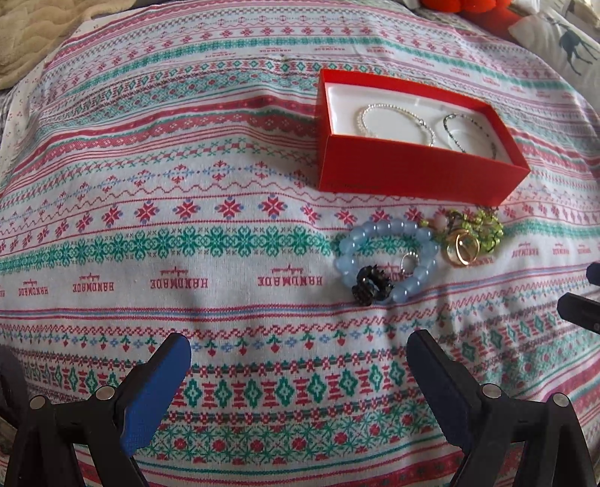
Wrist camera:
what is distance of point <449, 284> to the camera
Answer:
17.3 centimeters.
What's the camera-distance offset of point <478, 63> beyond point <487, 164>?
Answer:
15.0 centimeters.
Is point <325, 17> more in the foreground than point <509, 261>? Write 1 for yes and 0 for no.
Answer:
0
